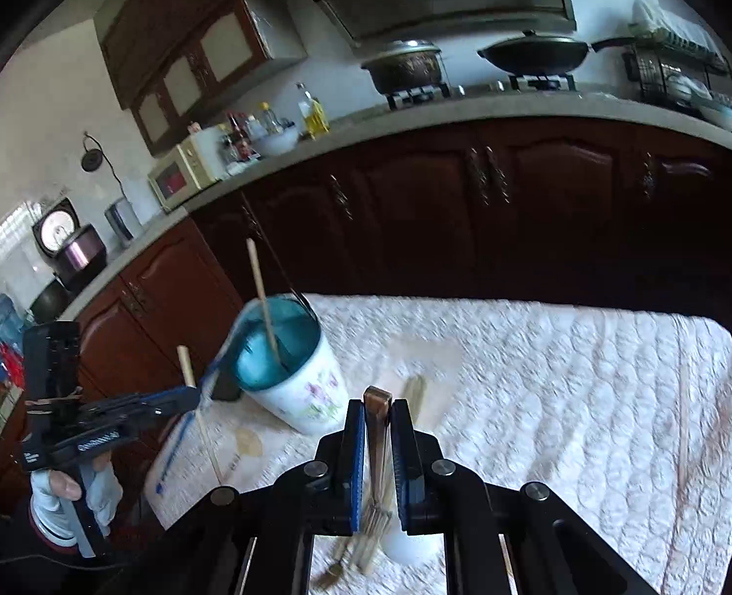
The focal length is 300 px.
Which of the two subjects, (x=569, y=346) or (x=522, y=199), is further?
(x=522, y=199)

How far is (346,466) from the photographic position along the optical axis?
7.6cm

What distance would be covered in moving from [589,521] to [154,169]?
199.5 cm

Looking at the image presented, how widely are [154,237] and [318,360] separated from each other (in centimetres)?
114.1

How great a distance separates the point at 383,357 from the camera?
1.311ft

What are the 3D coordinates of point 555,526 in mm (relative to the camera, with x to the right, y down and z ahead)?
(46, 53, 46)

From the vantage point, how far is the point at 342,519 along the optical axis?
59 mm

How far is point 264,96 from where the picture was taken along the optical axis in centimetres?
124.0

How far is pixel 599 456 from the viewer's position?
0.655 feet

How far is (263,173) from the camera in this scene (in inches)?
34.74

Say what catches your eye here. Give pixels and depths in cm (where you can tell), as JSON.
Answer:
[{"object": "white quilted cloth", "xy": [565, 377], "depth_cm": 27.0}, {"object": "cup", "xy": [309, 392], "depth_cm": 30.5}, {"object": "white spoon", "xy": [407, 545], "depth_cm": 20.4}, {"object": "fork", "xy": [379, 446]}]

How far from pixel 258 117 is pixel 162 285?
0.855 m

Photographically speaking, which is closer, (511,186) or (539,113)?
(539,113)

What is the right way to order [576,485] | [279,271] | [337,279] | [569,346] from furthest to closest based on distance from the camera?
[279,271], [337,279], [569,346], [576,485]

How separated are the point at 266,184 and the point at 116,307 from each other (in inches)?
29.27

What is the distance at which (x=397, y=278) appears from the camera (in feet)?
3.220

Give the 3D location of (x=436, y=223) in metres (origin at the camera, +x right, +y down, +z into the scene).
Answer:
(0.190, -0.205, 0.799)

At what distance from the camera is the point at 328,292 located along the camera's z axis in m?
1.160
